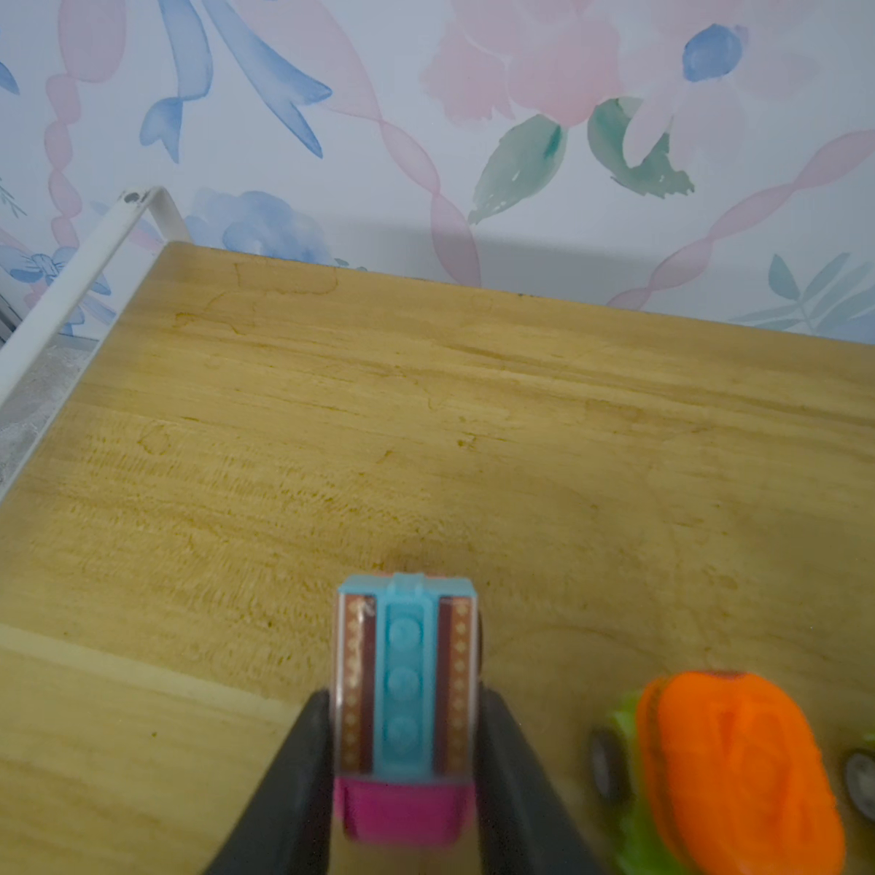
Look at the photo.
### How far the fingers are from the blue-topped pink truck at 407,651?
21 millimetres

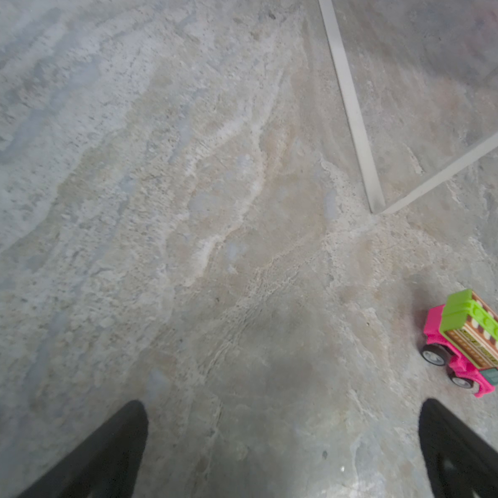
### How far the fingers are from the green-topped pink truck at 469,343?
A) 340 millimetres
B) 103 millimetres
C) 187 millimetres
B)

